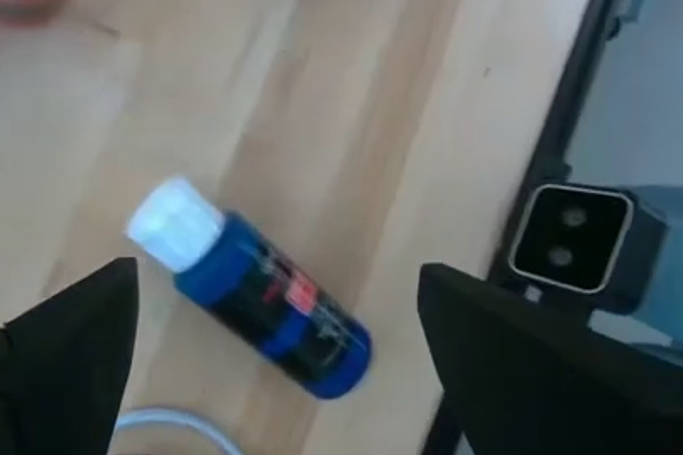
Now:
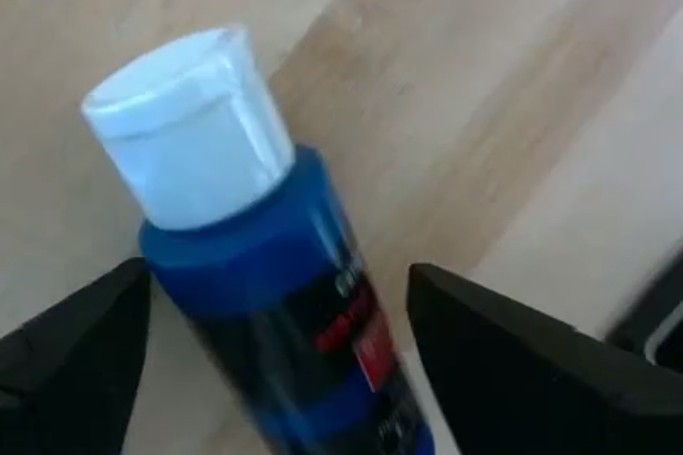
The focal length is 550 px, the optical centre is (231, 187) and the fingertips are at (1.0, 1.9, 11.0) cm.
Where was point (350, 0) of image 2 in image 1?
[253, 125]
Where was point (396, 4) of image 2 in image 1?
[275, 120]
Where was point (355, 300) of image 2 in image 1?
[276, 273]
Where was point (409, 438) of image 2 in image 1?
[346, 336]
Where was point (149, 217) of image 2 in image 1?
[171, 269]
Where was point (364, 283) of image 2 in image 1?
[278, 263]
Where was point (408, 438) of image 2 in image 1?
[344, 336]
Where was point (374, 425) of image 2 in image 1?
[314, 333]
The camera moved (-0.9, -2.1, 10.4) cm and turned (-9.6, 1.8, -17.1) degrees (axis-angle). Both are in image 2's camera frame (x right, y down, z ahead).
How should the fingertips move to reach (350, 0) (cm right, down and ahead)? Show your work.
In image 1: (253, 125)
Lens distortion: small
Without the rotation = (253, 125) rotated by (9.6, -1.8, 17.1) degrees = (268, 38)
Shift in x = 268 - 350 = -82 px
Pixels from centre = 268 - 231 = 37 px
Depth = (focal length · move right - pixels from centre · move ahead) / shift = (550 · (-0.9) - 37 · 10.4) / (-82) = (-495 - 384.8) / (-82) = -879.8 / (-82) = 10.7 cm
Right of the camera = (x - centre x) · depth / focal length = (350 - 231) · 10.7 / 550 = 2.3 cm
Down from the camera = (y - centre y) · depth / focal length = (0 - 187) · 10.7 / 550 = -3.6 cm
From the fingertips = (right, down, depth) - fingertips = (2.3, -3.6, 10.7) - (1.0, 1.9, 11.0) = (1.3, -5.5, -0.3) cm
Between the fingers? no
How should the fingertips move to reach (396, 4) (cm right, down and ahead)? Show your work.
In image 1: (275, 120)
Lens distortion: small
Without the rotation = (275, 120) rotated by (9.6, -1.8, 17.1) degrees = (291, 39)
Shift in x = 291 - 396 = -105 px
Pixels from centre = 291 - 231 = 60 px
Depth = (focal length · move right - pixels from centre · move ahead) / shift = (550 · (-0.9) - 60 · 10.4) / (-105) = (-495 - 624) / (-105) = -1119 / (-105) = 10.7 cm
Right of the camera = (x - centre x) · depth / focal length = (396 - 231) · 10.7 / 550 = 3.2 cm
Down from the camera = (y - centre y) · depth / focal length = (4 - 187) · 10.7 / 550 = -3.6 cm
From the fingertips = (right, down, depth) - fingertips = (3.2, -3.6, 10.7) - (1.0, 1.9, 11.0) = (2.2, -5.5, -0.3) cm
Between the fingers? no
